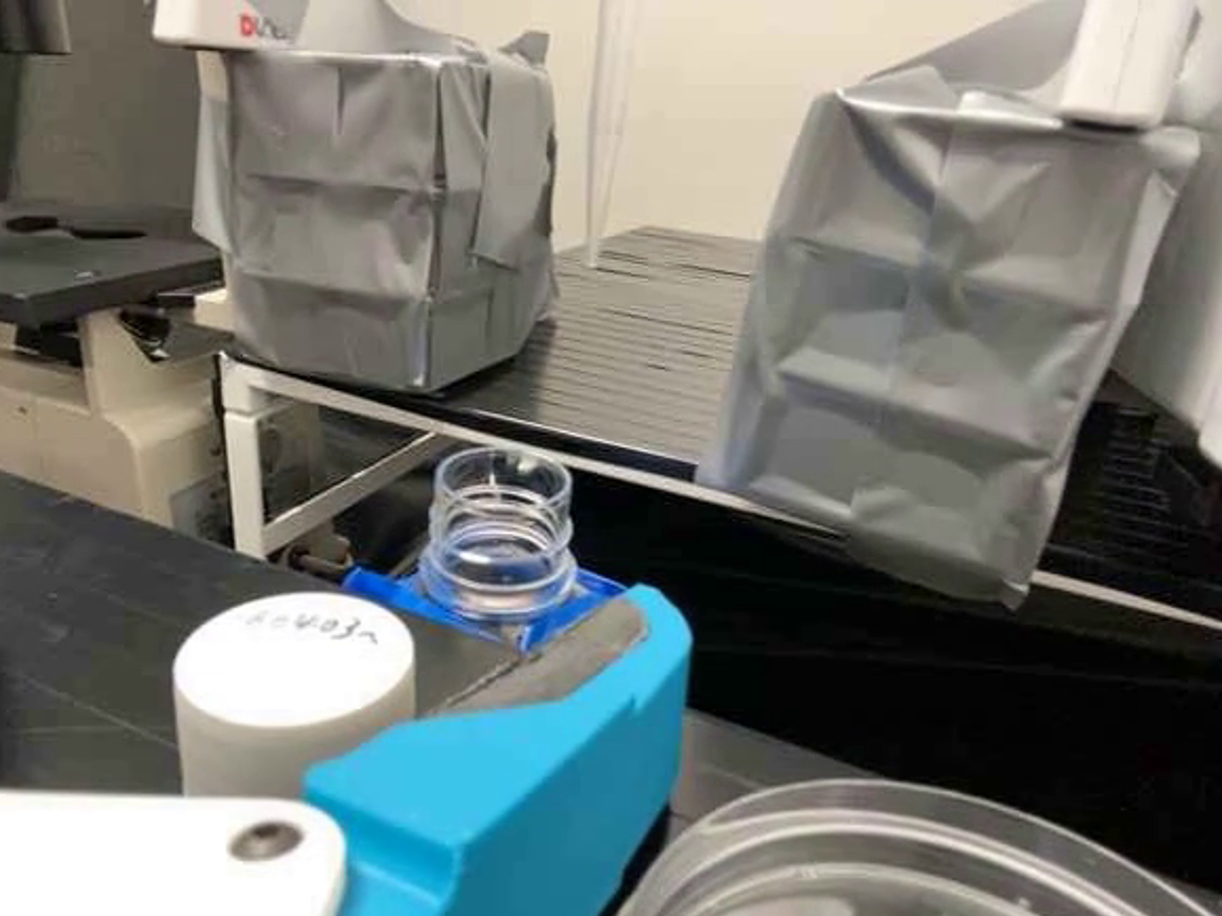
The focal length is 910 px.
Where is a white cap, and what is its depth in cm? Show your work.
Pixel: (290, 680)
Edges: (176, 695), (414, 695)
Apparent size = 414 − 176 = 238 px
Physical size ≈ 3.5 cm
Depth = focal length × physical size / apparent size = 910 × 3.5 / 238 = 13.4 cm
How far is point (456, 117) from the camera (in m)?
0.31
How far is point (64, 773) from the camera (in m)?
0.16
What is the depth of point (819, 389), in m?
0.25
